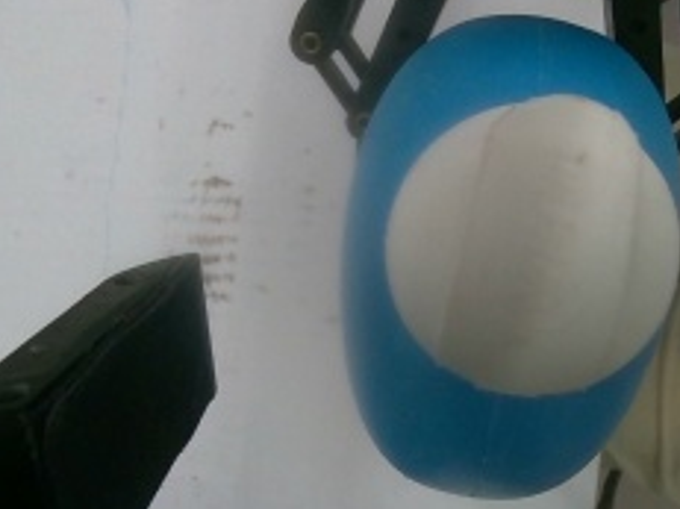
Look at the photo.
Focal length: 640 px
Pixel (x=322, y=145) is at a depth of 38 cm.
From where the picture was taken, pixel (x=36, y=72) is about 41 cm away.
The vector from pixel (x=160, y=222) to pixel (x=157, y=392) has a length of 32 cm.
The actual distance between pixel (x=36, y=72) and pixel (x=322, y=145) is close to 18 cm.
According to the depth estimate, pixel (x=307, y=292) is 38 cm from the camera.
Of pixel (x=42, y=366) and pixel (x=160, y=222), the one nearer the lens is pixel (x=42, y=366).
